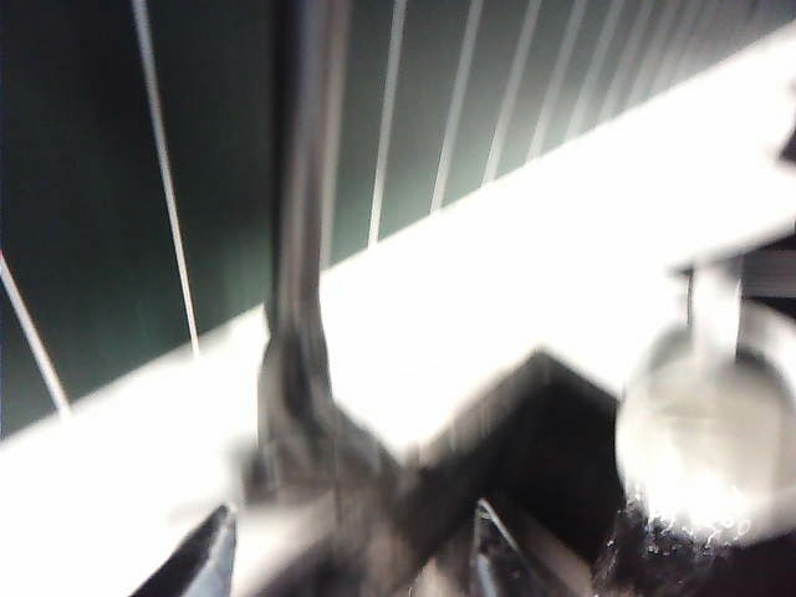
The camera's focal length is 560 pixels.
(1) Relative to the gripper, how far over to the left or right is the faucet @ (305, 187)? (in cm)
Solution: 3.4 cm left.
(2) Tell me how much farther the gripper must advance to line up with the faucet @ (305, 187). (in cm)
Solution: Around 15.8 cm.
